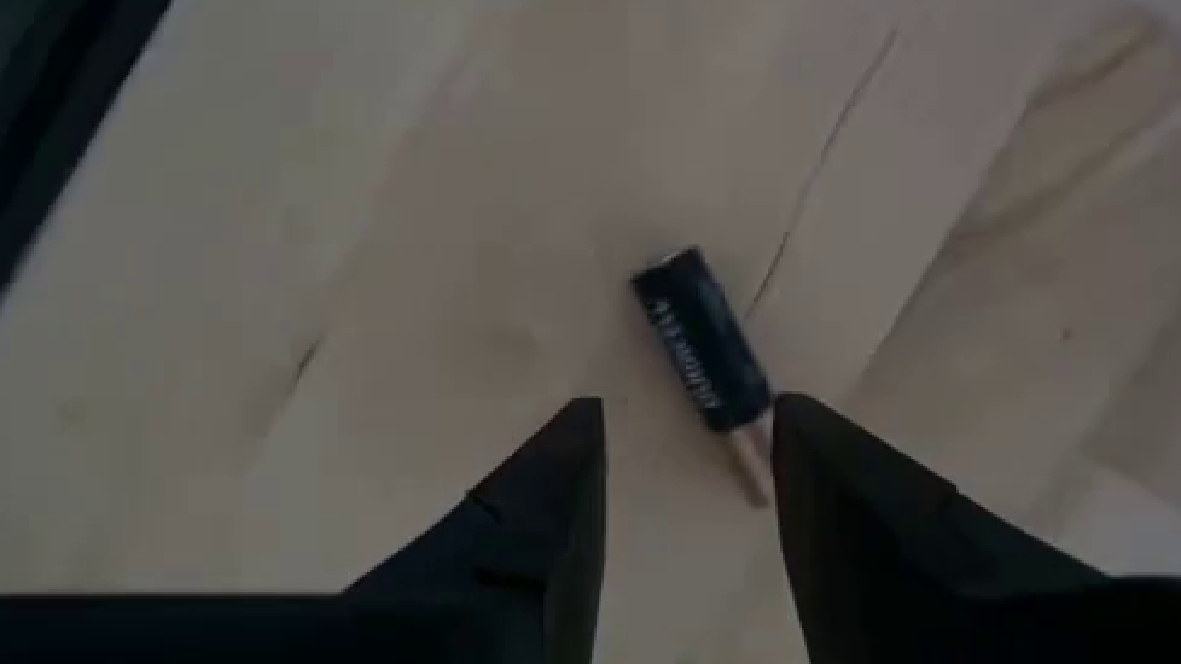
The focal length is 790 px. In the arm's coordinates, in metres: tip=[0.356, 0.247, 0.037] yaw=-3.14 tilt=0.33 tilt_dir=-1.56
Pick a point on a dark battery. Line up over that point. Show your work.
Dark battery: at (677, 290)
Spot straight below the gripper: (650, 387)
Gap right in the image ~ 0.004 m
Gap up in the image ~ 0.018 m
Image right, in the arm's axes = (cos(yaw), sin(yaw)) = (cos(-3.14), sin(-3.14)) = (-1.000, -0.002)
Image up, in the arm's axes = (-sin(yaw), cos(yaw)) = (0.002, -1.000)
Move = gap right * image right + gap up * image up = 0.004 * (-1.000, -0.002) + 0.018 * (0.002, -1.000) = (-0.004, -0.018) m
Target = tip + move = (0.356, 0.247) + (-0.004, -0.018) = (0.352, 0.229) m
Length of the move = sqrt((-0.004)**2 + (-0.018)**2) = 0.018 m
Lined up already (within 0.02 m)? 0.018 < 0.02, so yes
